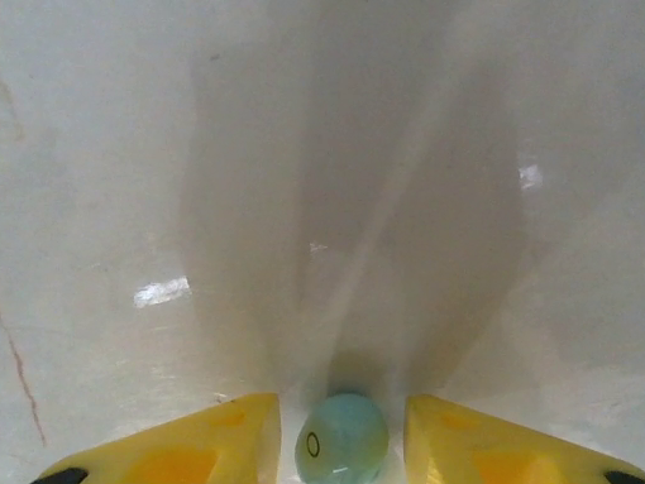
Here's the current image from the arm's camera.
1. For this image, determine the depth of the light blue earbud at (344, 442). Roughly is fine.
8 centimeters
2. depth check: the point at (557, 391) vs the point at (500, 191), which is farther
the point at (557, 391)
3. What's the z-distance of the point at (431, 479) from the camera? Roughly is fine.
7 centimeters
4. Which of the point at (526, 91) and the point at (376, 465) is at the front, depth-wise?
the point at (526, 91)
5. How far is the point at (46, 399) from me, looking through this camera? Roughly is fine.
10 centimeters
6. The point at (431, 479) from the point at (557, 391), distance? Roughly is fine.
4 centimeters
7. Camera distance of the point at (219, 321)? Roughly is fine.
9 centimeters
8. Distance of the point at (219, 321) relative to the light blue earbud at (344, 442)? Roughly is fine.
3 centimeters
